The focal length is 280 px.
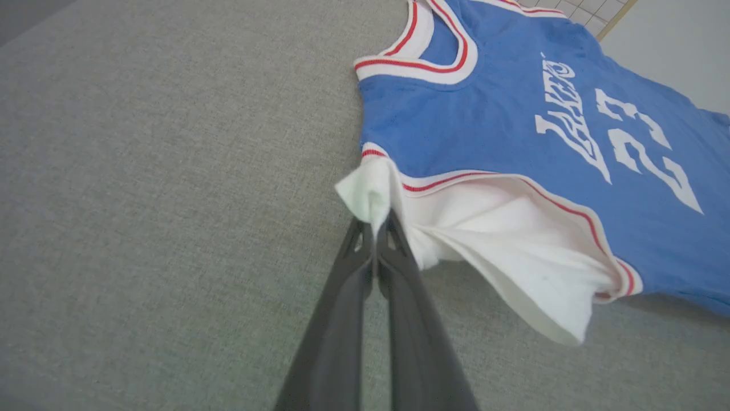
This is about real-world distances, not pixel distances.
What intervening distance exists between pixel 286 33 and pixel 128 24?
11.7cm

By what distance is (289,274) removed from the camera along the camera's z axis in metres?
0.15

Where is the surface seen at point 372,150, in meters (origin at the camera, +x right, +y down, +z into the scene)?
(0.005, -0.026, 0.166)

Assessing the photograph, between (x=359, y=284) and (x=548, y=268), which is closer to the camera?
(x=359, y=284)

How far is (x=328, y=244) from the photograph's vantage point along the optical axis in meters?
0.15

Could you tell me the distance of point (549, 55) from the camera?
291mm

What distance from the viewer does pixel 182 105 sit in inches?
6.80

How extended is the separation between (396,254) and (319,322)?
0.095 ft

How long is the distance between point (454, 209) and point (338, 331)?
0.10 metres

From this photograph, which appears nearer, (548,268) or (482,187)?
(548,268)

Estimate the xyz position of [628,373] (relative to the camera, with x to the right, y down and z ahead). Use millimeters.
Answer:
(157, 107, 154)

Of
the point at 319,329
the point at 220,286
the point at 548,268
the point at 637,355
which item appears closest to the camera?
the point at 319,329

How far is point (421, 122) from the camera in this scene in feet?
0.65

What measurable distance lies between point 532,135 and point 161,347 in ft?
0.88

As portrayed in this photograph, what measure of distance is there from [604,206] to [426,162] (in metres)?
0.13

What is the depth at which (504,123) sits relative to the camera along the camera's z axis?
0.21 metres

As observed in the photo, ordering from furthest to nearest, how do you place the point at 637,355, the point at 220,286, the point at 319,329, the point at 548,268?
the point at 637,355, the point at 220,286, the point at 548,268, the point at 319,329

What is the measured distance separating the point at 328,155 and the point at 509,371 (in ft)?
0.52

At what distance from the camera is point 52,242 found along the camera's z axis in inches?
5.19

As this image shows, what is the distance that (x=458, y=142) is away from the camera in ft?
0.64

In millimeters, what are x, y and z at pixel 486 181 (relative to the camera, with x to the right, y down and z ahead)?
(69, -7, 155)

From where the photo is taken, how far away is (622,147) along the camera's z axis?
230 mm

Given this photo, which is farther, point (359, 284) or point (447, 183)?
point (447, 183)
